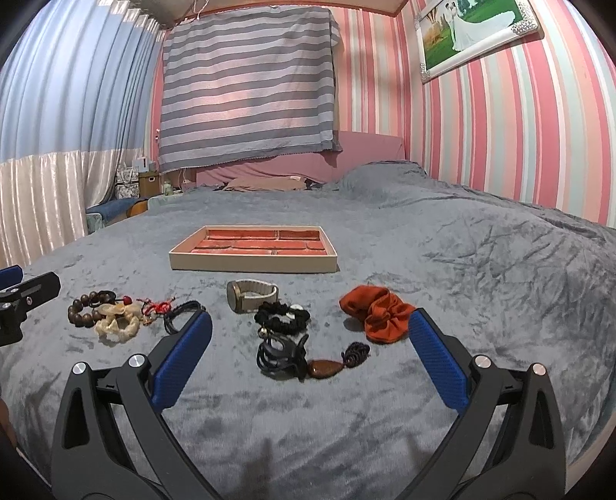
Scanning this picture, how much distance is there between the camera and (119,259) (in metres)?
0.46

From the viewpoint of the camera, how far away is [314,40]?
64.66 inches

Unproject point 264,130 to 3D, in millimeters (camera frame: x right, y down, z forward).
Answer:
(-388, -1029, 1942)

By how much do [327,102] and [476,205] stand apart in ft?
5.64

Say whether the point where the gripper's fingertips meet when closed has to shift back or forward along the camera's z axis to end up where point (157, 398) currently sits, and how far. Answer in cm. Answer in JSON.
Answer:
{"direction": "back", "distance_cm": 7.7}

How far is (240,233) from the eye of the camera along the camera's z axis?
649 mm

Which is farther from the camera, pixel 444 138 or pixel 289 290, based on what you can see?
pixel 444 138

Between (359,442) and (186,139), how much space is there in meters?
2.44

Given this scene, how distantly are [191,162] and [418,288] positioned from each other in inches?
87.63

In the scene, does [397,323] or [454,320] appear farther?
[454,320]

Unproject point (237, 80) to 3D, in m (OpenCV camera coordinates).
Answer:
(-0.656, -1.540, 1.769)

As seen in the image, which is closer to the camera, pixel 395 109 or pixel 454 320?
pixel 454 320

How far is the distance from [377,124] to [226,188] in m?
1.58

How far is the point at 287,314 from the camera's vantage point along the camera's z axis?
32.1cm

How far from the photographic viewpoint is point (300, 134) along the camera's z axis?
197.6cm

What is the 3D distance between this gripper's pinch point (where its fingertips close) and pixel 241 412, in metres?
0.13

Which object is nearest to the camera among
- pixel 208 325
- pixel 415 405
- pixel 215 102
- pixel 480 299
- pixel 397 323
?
pixel 208 325

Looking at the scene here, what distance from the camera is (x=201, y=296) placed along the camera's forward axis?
33.7cm

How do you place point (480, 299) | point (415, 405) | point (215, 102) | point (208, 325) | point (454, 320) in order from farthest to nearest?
1. point (215, 102)
2. point (480, 299)
3. point (454, 320)
4. point (415, 405)
5. point (208, 325)

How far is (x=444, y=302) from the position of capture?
1.111 feet

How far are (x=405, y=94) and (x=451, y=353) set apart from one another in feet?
8.50

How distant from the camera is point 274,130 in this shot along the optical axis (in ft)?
6.40

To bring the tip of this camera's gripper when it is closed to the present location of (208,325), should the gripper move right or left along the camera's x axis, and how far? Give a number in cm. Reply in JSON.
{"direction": "left", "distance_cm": 4.9}

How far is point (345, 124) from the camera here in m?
2.10

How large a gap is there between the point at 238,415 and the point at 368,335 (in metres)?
0.18

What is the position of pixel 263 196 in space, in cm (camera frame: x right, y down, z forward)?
(-27.8, -30.3, 145.5)

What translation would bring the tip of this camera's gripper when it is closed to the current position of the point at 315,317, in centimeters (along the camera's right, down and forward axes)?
(1.0, 6.3, 18.7)
